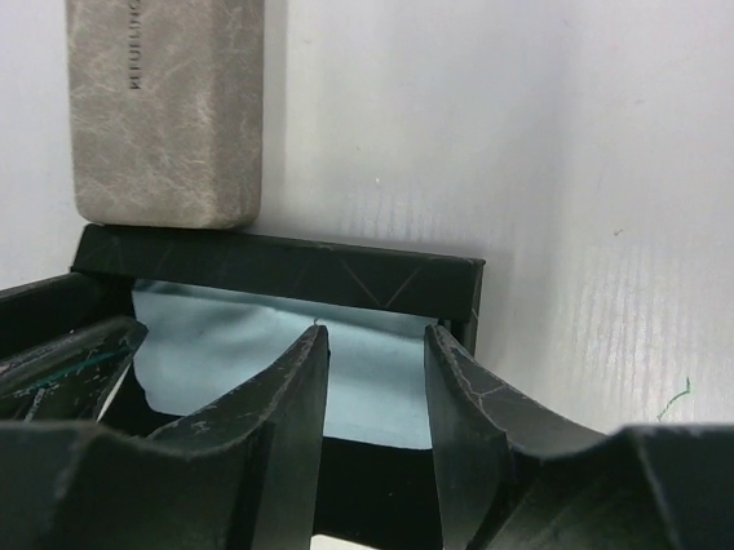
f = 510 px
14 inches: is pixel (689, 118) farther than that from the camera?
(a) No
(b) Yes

a

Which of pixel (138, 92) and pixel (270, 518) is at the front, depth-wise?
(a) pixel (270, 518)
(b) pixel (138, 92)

a

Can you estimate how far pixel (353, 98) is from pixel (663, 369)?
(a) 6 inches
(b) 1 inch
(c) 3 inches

a

